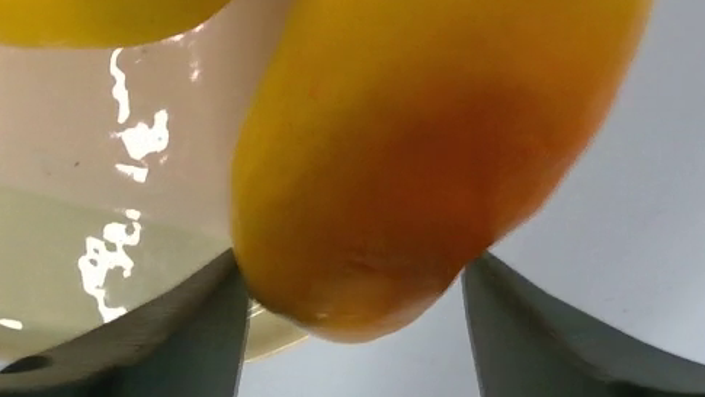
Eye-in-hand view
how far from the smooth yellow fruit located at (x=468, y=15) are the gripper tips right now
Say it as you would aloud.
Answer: Seven centimetres.
